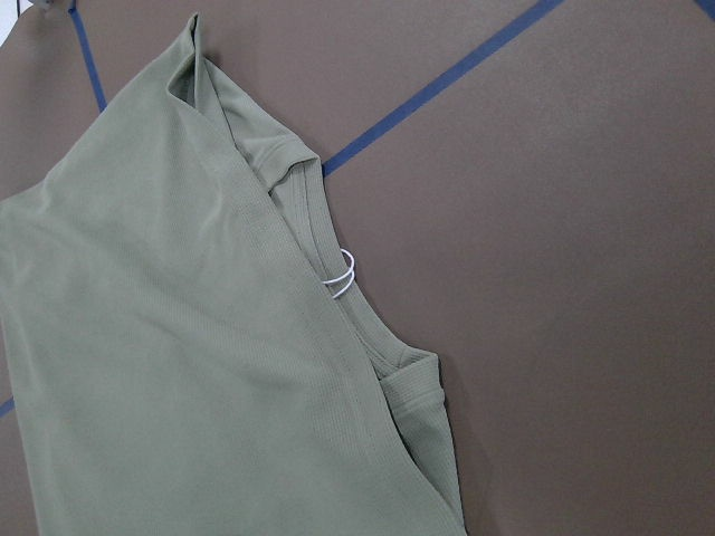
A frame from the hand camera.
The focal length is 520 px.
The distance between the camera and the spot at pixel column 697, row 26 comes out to 26.8 centimeters.
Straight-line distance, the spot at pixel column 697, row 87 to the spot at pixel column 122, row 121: 43.8 centimeters.
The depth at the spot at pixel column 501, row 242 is 29.4 centimeters.
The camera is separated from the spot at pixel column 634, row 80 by 27.8 centimeters.
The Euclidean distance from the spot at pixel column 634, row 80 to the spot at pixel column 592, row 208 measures 7.3 centimeters.
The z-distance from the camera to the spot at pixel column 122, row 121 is 46.5 centimeters.
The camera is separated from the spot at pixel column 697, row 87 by 26.3 centimeters.
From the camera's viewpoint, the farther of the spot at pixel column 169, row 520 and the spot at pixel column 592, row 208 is the spot at pixel column 169, row 520.
